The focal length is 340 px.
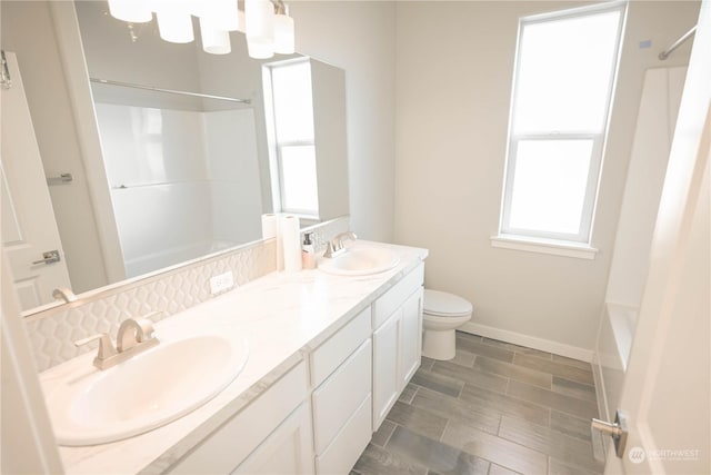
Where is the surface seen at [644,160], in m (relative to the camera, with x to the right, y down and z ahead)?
(1.73, -0.46, 2.04)

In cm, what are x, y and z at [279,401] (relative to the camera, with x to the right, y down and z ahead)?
(-23, 50, 105)

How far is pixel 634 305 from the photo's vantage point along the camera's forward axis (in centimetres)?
222

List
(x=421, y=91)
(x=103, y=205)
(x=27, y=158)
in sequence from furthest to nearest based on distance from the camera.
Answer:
(x=421, y=91), (x=103, y=205), (x=27, y=158)

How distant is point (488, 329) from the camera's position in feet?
9.22

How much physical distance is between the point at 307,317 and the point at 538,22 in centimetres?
243

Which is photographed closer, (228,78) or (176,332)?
(176,332)

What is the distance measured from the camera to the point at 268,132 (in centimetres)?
178

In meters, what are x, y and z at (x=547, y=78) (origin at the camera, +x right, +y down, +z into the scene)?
(1.29, -1.07, 2.31)

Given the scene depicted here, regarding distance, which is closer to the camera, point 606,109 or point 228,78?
point 228,78

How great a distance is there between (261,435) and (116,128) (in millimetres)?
1076

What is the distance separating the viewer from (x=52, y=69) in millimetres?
978

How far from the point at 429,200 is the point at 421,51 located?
1134 mm

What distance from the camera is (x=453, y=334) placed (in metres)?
2.53

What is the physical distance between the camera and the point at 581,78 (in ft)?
7.27

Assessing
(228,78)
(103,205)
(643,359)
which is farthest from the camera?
(228,78)

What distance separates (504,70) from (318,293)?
2.01 metres

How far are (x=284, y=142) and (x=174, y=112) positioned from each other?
0.66 meters

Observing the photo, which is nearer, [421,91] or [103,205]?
[103,205]

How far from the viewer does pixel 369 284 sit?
162 centimetres

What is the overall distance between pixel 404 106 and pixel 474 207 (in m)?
0.98

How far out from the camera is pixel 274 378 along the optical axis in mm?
993

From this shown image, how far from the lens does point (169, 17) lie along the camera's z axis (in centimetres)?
120
